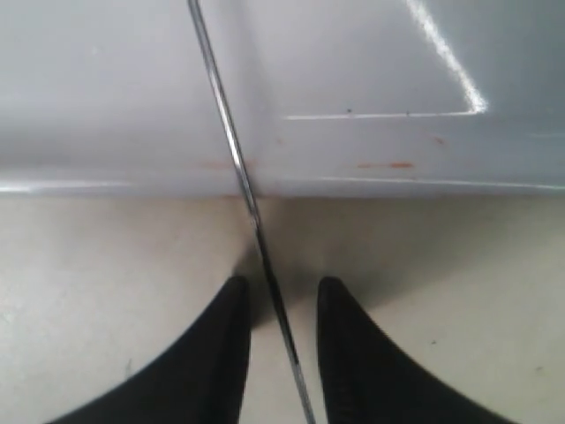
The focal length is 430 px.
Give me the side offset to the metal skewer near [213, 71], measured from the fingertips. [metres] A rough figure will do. 0.02 left
